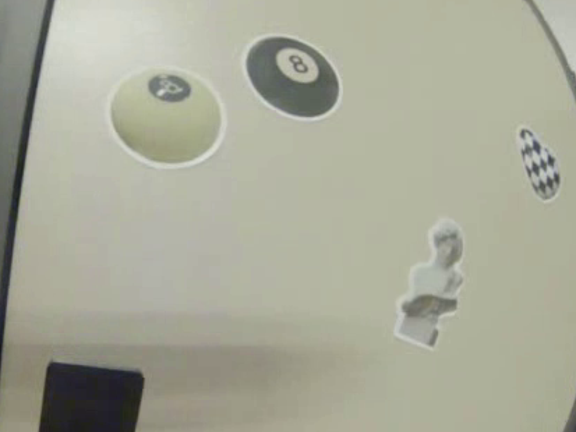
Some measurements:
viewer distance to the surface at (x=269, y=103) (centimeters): 18.3
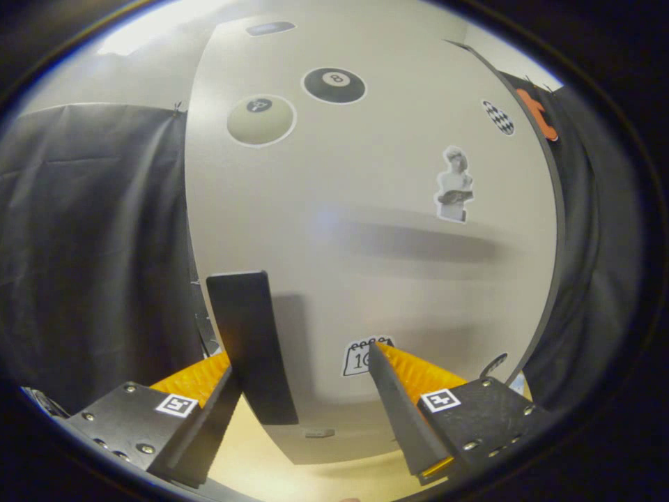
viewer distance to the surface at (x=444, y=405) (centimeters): 6.1
